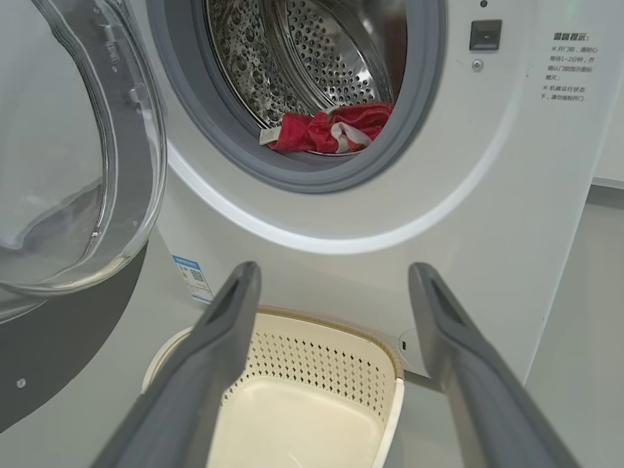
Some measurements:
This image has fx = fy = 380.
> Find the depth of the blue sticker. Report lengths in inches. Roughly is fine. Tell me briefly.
I'd say 26 inches.
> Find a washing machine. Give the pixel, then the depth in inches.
column 504, row 194, 12 inches
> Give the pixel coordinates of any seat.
No seat in view, so I can't say.
